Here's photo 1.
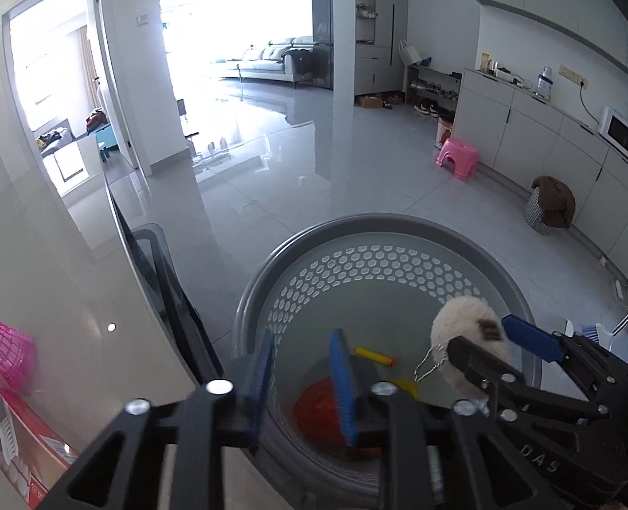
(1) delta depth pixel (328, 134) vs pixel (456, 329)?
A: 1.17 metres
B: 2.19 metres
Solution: B: 2.19 metres
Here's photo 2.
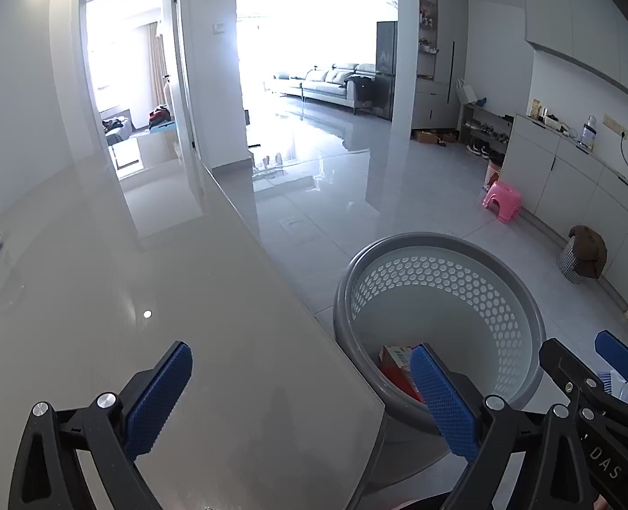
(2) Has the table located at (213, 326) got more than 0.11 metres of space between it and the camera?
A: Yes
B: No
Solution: A: Yes
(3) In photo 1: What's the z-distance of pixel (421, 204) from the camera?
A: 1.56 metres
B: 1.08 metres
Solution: A: 1.56 metres
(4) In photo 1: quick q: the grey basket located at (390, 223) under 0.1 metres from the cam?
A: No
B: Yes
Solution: A: No
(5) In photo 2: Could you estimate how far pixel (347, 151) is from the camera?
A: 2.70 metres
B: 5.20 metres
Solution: A: 2.70 metres
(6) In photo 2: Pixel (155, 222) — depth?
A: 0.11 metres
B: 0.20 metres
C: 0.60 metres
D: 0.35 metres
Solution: D: 0.35 metres
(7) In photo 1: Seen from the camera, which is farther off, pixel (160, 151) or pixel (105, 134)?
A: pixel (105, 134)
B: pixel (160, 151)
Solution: A: pixel (105, 134)
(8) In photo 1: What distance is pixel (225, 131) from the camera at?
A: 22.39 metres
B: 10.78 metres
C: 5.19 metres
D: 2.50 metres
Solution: D: 2.50 metres
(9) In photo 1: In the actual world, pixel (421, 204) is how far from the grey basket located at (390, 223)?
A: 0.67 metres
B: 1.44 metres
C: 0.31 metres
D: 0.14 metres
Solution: B: 1.44 metres
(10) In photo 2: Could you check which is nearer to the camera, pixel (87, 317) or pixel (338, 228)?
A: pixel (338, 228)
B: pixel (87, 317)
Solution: B: pixel (87, 317)
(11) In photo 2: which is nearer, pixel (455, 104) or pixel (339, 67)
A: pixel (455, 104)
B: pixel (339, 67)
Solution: A: pixel (455, 104)
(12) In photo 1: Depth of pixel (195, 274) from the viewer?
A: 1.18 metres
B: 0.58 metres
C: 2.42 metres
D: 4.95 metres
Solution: A: 1.18 metres
